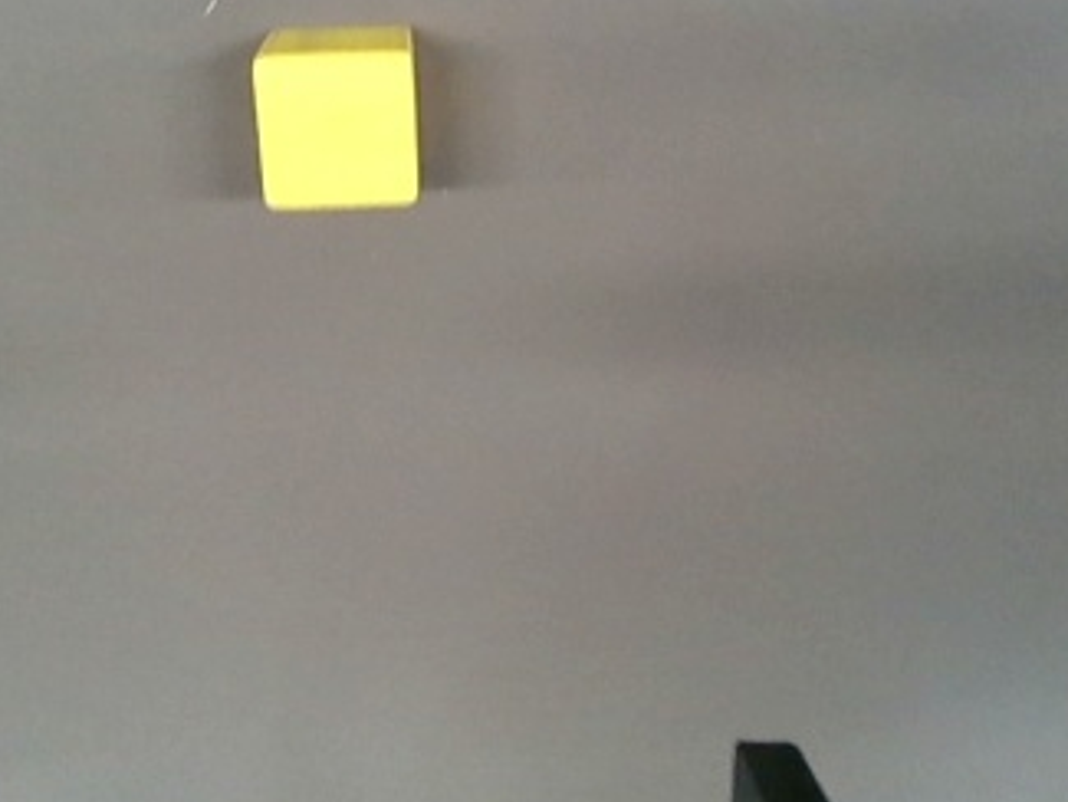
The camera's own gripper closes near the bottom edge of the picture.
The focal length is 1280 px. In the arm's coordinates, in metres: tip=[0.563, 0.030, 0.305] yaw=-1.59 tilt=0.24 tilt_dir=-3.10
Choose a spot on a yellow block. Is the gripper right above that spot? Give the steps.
Yellow block: at (333, 83)
Spot straight below the gripper: (400, 210)
Gap right in the image ~ -0.020 m
Gap up in the image ~ 0.043 m
Image right, in the arm's axes = (cos(yaw), sin(yaw)) = (cos(-1.59), sin(-1.59)) = (-0.019, -1.000)
Image up, in the arm's axes = (-sin(yaw), cos(yaw)) = (1.000, -0.019)
Move = gap right * image right + gap up * image up = -0.020 * (-0.019, -1.000) + 0.043 * (1.000, -0.019) = (0.043, 0.019) m
New position = tip + move = (0.563, 0.030) + (0.043, 0.019) = (0.606, 0.049) m
Length of the move = sqrt(0.043**2 + 0.019**2) = 0.047 m
Lined up (within 0.02 m)? 0.047 >= 0.02, so no
